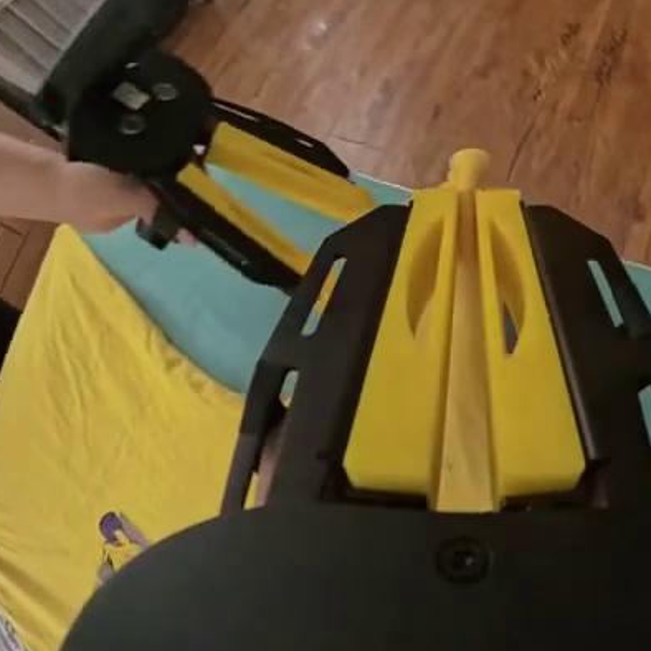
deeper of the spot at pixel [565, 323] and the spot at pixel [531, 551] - The spot at pixel [565, 323].
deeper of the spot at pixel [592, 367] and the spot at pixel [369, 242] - The spot at pixel [369, 242].
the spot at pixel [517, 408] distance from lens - 7 cm.
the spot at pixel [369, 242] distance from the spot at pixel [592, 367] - 5 cm.
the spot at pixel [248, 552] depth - 6 cm.
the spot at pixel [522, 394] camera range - 7 cm.
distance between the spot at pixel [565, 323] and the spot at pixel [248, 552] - 6 cm.
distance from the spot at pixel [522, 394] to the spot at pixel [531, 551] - 3 cm.
